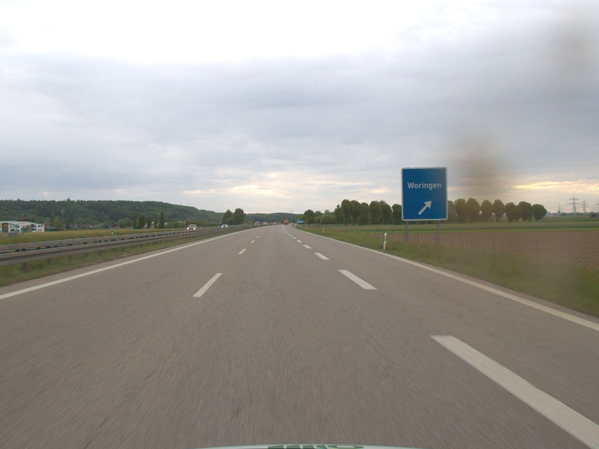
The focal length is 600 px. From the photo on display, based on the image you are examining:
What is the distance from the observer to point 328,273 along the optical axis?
18.8 metres

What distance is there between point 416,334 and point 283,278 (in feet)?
28.3

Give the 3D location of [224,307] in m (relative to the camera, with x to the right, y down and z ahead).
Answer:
(-1.39, 1.46, 11.19)

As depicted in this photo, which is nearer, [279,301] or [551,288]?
[279,301]

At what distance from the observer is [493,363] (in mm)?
6856

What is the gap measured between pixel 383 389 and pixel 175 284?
10.1m

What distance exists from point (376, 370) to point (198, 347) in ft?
7.58

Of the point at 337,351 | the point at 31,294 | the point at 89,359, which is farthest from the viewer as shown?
the point at 31,294

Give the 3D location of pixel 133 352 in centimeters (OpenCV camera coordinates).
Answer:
(-197, 145, 715)

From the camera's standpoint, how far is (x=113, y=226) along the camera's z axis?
76.2 meters

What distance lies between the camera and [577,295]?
12428mm

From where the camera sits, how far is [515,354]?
7282 mm

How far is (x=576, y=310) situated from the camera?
444 inches

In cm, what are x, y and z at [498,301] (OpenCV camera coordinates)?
(405, 150, 1242)

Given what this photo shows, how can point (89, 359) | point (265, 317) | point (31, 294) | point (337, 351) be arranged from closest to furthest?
1. point (89, 359)
2. point (337, 351)
3. point (265, 317)
4. point (31, 294)

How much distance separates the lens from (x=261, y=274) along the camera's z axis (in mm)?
18308

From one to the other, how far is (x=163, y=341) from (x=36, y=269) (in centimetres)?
1227

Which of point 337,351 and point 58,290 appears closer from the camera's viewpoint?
point 337,351

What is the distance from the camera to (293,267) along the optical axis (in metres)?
21.1

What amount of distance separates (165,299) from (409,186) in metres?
27.1

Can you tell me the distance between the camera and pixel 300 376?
19.9 feet

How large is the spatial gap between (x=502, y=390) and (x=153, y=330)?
495cm

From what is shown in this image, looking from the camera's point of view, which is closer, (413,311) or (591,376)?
(591,376)
